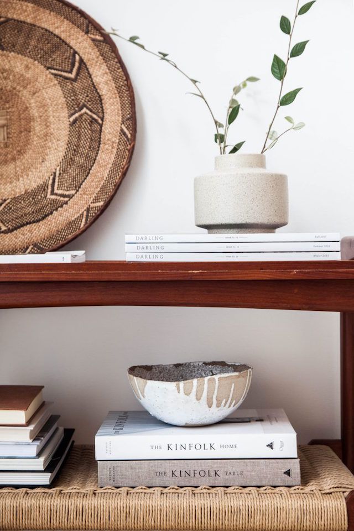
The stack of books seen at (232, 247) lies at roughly 42.5 inches from the camera.
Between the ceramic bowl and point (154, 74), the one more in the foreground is the ceramic bowl.
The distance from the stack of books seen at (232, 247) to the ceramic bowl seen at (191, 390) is 8.8 inches.
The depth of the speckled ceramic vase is 45.0 inches.
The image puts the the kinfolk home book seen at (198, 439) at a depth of 45.4 inches.
